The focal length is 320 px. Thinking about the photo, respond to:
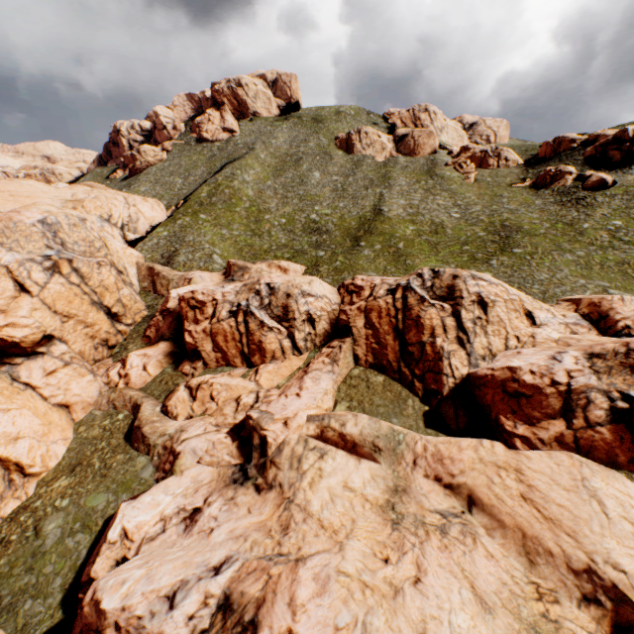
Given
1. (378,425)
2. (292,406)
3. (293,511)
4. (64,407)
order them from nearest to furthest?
(293,511) < (378,425) < (292,406) < (64,407)

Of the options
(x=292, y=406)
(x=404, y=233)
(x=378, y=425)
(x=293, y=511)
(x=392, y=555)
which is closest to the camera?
(x=392, y=555)

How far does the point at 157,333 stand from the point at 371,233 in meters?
34.3

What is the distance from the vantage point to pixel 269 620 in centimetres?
1124

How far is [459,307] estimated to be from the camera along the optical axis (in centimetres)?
2725

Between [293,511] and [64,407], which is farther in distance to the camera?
[64,407]

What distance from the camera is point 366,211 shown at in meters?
57.6

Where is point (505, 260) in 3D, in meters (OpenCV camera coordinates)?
(24.02, -7.25, 40.34)

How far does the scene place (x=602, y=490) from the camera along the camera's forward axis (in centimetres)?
1636

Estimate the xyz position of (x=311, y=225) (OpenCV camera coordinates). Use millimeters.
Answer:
(-982, -16513, 57125)

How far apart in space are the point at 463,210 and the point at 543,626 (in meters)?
54.6

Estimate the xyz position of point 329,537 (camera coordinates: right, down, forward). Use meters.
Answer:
(0.59, 10.53, 15.15)

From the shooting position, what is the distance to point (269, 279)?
34.6 metres

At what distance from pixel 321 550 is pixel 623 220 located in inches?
2173

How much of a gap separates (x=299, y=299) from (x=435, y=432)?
17.4m

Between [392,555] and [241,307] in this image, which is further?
[241,307]

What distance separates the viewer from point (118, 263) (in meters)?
40.0

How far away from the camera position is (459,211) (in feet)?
179

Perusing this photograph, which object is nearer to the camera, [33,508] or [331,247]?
[33,508]

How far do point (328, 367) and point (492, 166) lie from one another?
64.0 metres

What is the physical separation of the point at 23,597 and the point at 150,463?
8.83 metres

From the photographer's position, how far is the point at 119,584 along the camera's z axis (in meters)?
13.9

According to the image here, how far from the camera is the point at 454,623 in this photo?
1133 cm
